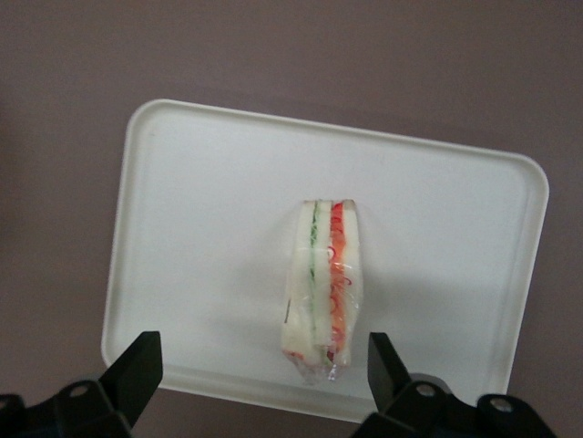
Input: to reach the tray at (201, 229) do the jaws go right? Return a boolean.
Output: False
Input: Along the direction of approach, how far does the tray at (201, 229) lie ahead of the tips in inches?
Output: 7 inches
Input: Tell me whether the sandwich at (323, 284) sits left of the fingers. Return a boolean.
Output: False
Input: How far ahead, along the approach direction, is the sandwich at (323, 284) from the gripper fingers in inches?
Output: 4 inches
